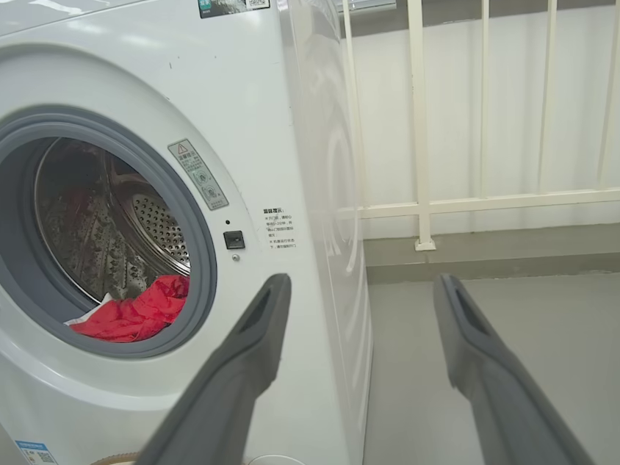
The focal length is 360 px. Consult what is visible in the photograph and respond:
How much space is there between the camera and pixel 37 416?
1.859 feet

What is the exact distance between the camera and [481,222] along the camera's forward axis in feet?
4.106

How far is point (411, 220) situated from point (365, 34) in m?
0.613

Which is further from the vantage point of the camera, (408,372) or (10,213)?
(408,372)

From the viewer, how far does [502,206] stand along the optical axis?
3.704 feet

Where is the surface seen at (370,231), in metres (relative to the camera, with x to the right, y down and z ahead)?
(0.225, -0.007, 1.341)

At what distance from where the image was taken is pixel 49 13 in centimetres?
36.1

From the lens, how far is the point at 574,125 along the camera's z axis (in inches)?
41.82

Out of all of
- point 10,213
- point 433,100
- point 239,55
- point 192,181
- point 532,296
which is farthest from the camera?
point 433,100

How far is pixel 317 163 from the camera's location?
406 millimetres

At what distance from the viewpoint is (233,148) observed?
36.1 centimetres

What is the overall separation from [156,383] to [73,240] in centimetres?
34.3

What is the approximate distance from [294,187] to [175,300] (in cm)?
28.7

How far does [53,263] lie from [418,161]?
949 mm

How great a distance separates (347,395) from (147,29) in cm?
47.0

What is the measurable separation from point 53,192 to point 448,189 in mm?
1056

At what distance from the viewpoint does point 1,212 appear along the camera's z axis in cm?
49.4

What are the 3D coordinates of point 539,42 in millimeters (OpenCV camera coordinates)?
(676, -565, 1022)

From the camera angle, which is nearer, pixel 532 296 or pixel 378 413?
pixel 378 413

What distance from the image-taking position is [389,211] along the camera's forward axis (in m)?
1.202

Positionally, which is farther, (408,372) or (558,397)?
(408,372)

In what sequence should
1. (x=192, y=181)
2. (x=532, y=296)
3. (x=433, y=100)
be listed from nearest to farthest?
(x=192, y=181), (x=532, y=296), (x=433, y=100)

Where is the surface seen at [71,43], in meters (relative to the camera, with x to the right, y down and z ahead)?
(-0.219, -0.174, 0.364)
